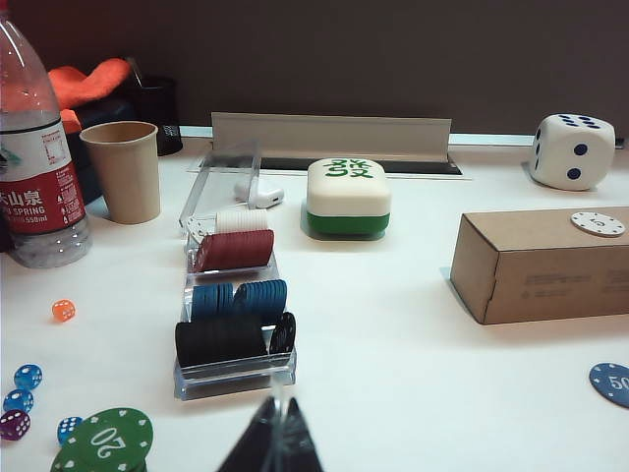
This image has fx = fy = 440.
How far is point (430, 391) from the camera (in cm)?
29.4
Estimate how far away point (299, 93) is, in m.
0.706
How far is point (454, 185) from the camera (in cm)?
60.2
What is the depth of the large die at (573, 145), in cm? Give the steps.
True size ≈ 10.1 cm
Endpoints: (565, 188), (580, 115)
Apparent size = √((580 - 565)² + (188 - 115)²) = 75 px
Distance from the camera = focal length · true size / apparent size = 440 · 10.1 / 75 = 59.3 cm
